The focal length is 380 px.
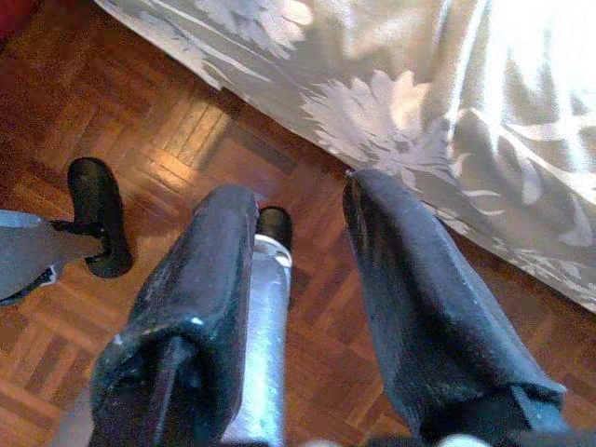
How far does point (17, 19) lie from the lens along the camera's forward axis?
56.9 centimetres

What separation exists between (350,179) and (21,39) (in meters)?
0.73

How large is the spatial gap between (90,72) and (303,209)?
0.42m

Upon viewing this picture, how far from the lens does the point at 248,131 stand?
627mm

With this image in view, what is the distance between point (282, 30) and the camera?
23.7cm

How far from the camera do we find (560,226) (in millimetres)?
287

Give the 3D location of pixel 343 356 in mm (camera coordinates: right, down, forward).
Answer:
(92, 259, 699)

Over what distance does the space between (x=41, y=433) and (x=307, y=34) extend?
0.85 meters

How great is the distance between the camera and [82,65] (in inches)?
23.73

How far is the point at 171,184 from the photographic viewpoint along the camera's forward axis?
637 mm

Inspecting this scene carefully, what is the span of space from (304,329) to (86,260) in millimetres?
393

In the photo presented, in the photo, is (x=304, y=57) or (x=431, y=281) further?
(x=304, y=57)

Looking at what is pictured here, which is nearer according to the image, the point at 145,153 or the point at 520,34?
the point at 520,34

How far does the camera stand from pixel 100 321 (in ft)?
2.17

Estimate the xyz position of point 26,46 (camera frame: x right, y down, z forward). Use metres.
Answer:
(-0.432, -0.281, 0.596)

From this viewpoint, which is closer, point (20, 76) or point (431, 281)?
point (431, 281)

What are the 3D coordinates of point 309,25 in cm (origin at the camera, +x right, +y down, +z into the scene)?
(0.9, -12.1, 22.8)

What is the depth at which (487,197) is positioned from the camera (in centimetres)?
29.7

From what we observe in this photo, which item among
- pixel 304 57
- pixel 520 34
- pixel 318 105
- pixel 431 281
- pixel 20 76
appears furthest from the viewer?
pixel 20 76

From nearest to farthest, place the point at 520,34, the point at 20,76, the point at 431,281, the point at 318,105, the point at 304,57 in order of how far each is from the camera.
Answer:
1. the point at 431,281
2. the point at 520,34
3. the point at 304,57
4. the point at 318,105
5. the point at 20,76

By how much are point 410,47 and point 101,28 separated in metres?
0.57

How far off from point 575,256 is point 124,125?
0.64 metres

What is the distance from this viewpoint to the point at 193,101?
618mm
